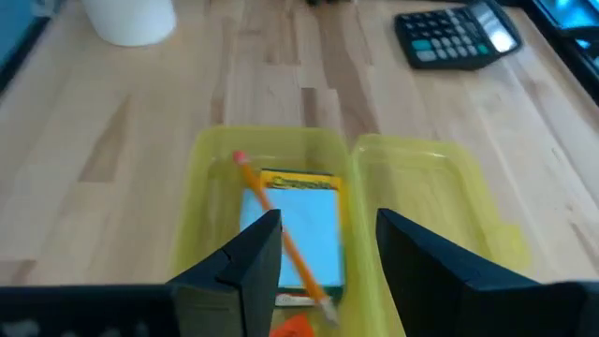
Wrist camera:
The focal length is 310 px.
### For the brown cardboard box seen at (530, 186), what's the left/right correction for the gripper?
I don't see any brown cardboard box in this image.

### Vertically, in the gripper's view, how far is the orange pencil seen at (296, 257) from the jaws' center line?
0.085 m down relative to the gripper axis.

